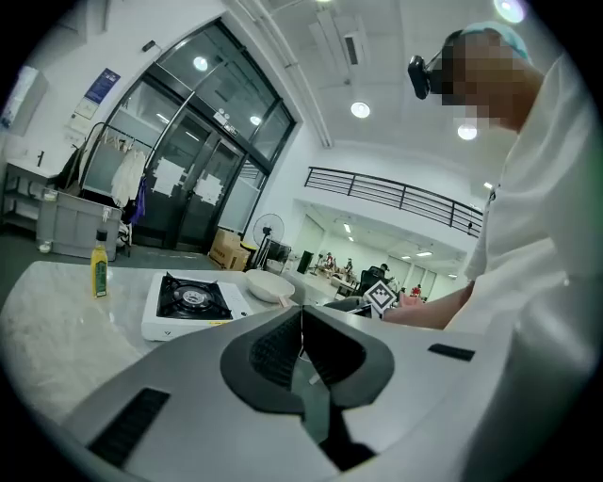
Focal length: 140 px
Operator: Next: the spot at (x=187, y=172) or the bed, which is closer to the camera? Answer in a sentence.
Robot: I can't answer that: there isn't a bed in the photo.
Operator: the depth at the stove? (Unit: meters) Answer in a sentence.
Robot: The stove has a depth from the camera of 0.32 meters.
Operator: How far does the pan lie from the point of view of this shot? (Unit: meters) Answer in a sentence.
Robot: Along the camera's viewing axis, the pan is 0.90 meters out.
